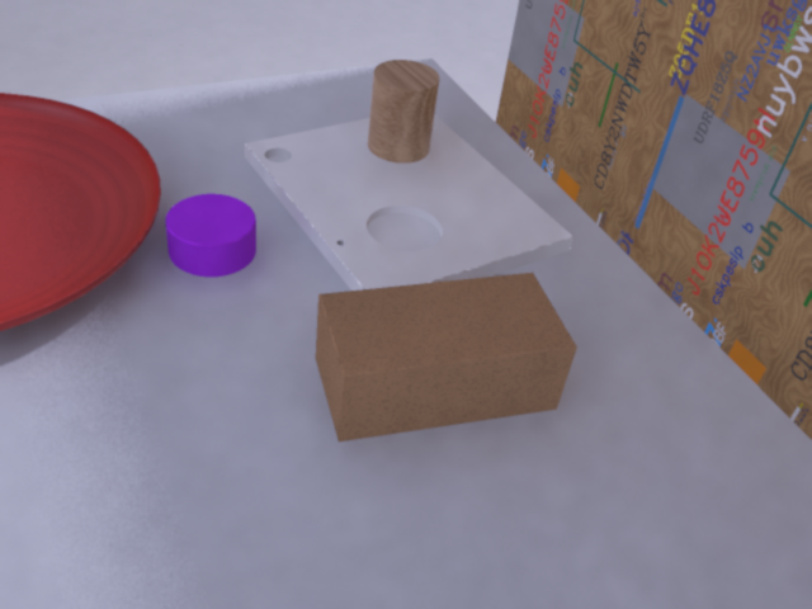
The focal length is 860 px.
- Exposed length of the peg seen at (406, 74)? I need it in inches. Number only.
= 2.3
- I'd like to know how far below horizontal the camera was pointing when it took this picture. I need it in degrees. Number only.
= 41
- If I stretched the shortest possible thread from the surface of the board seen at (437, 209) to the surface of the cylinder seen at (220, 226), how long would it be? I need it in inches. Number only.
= 1.4
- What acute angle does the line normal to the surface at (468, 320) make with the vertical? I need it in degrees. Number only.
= 0
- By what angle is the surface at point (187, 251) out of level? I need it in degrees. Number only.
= 90
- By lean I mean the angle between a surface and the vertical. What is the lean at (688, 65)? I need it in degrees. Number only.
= 0
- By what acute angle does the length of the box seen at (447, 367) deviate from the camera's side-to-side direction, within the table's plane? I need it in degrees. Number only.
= 16
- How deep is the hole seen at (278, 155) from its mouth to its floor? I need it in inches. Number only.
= 0.3
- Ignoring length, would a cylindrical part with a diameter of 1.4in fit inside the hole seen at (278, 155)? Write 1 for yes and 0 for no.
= 0
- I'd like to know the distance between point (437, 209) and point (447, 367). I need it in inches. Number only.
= 7.5
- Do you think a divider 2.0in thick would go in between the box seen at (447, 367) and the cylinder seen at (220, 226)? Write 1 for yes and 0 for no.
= 1
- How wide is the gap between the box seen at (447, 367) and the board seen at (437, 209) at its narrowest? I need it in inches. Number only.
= 1.3
